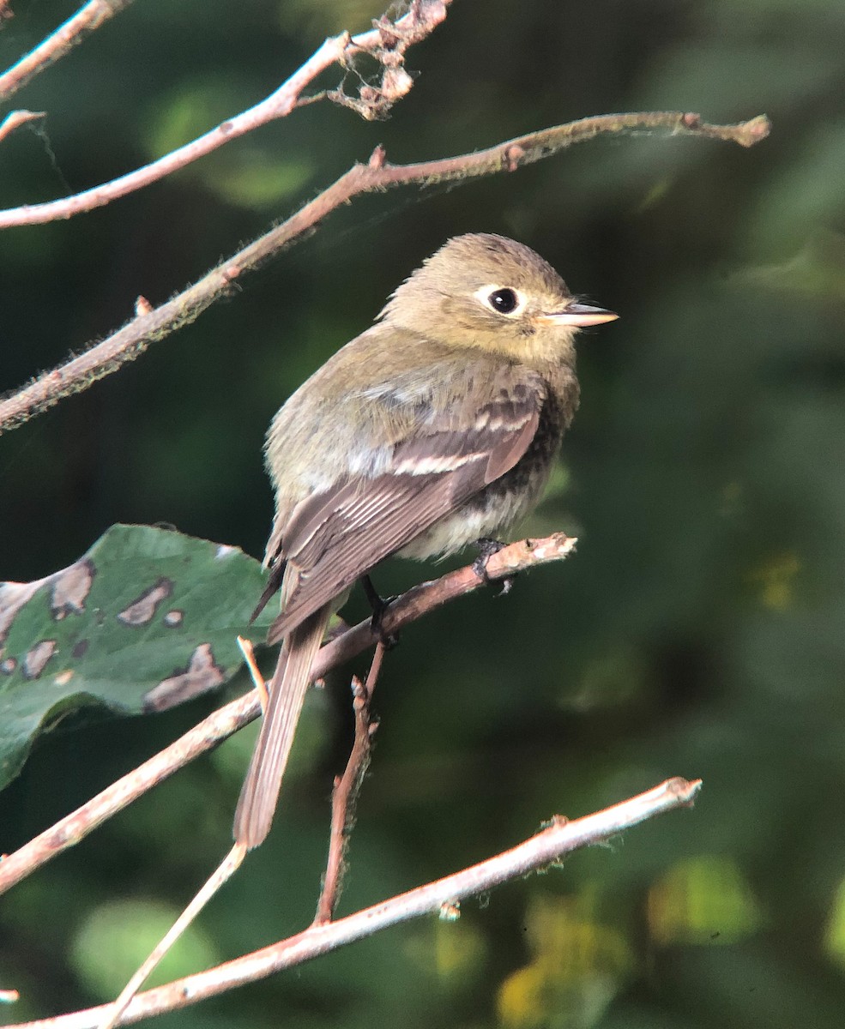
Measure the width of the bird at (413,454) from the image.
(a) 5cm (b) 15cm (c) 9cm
a
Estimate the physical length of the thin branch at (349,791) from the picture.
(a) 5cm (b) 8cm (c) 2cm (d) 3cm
a
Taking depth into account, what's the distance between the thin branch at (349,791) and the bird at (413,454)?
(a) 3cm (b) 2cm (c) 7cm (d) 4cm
c
